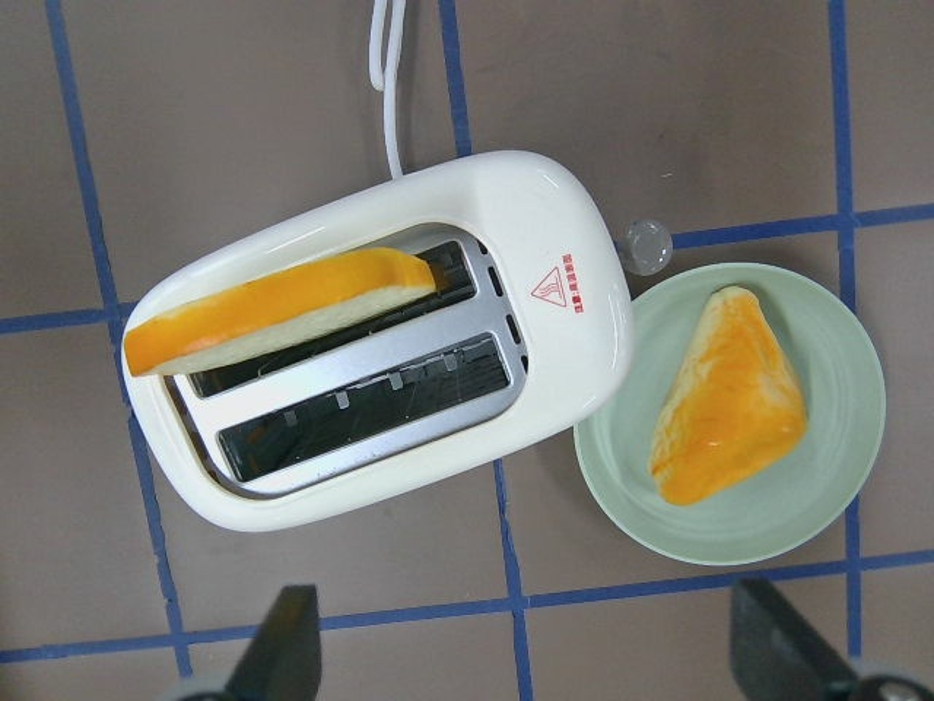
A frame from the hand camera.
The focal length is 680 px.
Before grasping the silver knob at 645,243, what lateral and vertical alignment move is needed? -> Right by 6.6 centimeters, up by 8.9 centimeters
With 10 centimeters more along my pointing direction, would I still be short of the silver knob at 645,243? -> Yes
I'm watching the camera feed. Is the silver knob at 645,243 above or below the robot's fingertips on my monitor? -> Above
